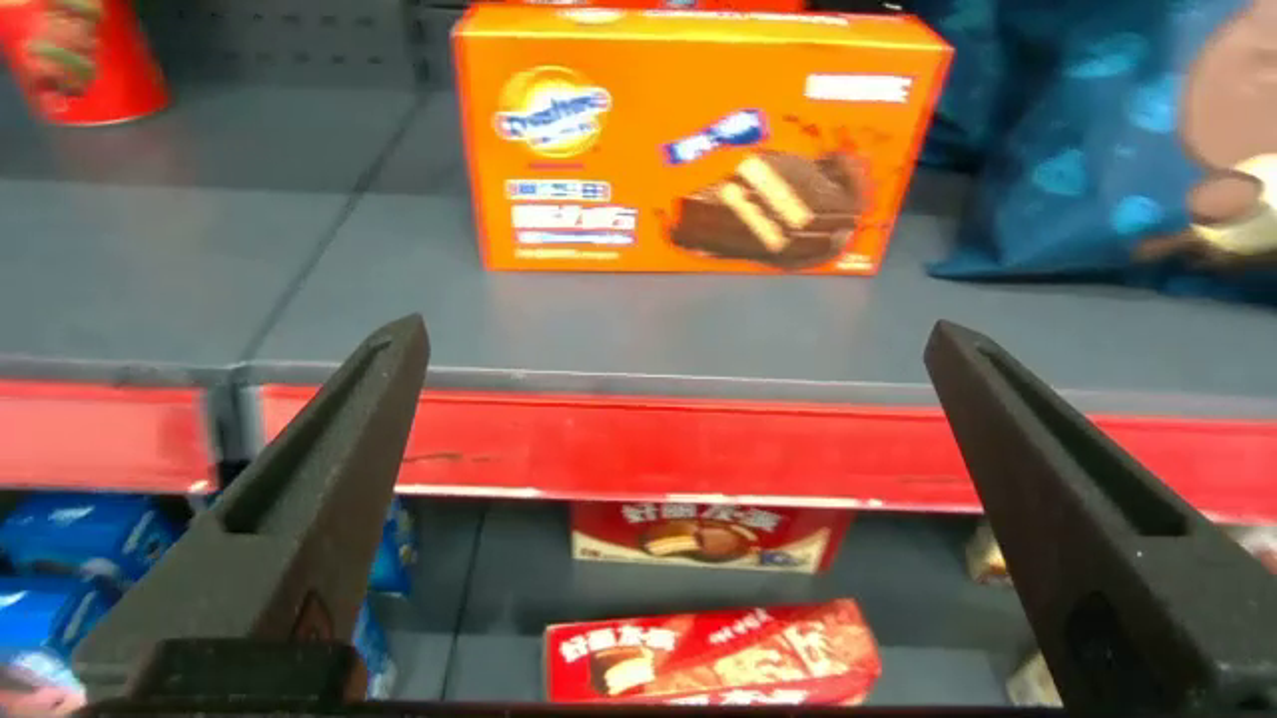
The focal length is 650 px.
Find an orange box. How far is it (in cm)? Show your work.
Location: (693, 140)
Endpoints: (465, 136), (918, 147)
Size in the image = √((918 - 465)² + (147 - 136)²) = 453 px
Actual size ≈ 17.1 cm
Distance = focal length × actual size / size in the image = 650 × 17.1 / 453 = 24.5 cm
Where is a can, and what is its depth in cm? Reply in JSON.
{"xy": [72, 40], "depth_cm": 35.8}
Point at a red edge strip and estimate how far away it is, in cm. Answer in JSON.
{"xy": [94, 437], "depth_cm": 23.9}
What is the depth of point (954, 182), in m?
0.371
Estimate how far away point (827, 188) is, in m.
0.258
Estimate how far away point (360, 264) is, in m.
0.281
